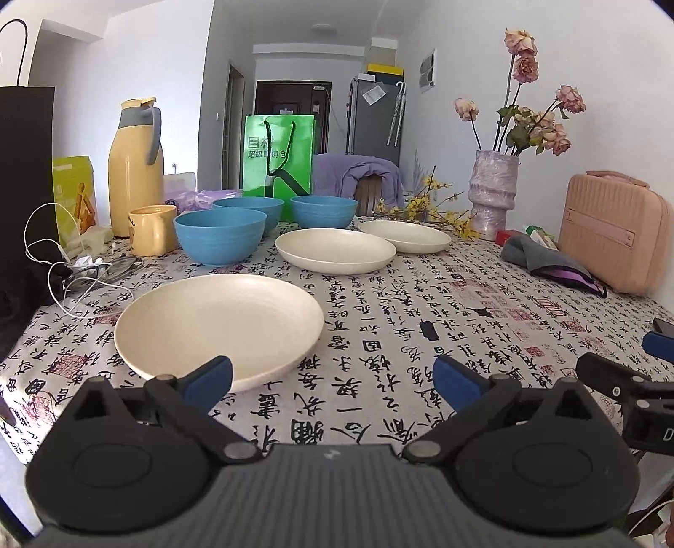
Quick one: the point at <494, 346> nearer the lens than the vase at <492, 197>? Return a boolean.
true

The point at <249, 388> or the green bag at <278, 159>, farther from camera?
green bag at <278, 159>

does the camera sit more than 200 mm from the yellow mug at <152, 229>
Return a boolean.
true

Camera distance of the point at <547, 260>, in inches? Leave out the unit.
20.0

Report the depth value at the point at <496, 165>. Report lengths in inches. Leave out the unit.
27.5

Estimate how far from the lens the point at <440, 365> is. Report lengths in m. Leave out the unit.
0.127

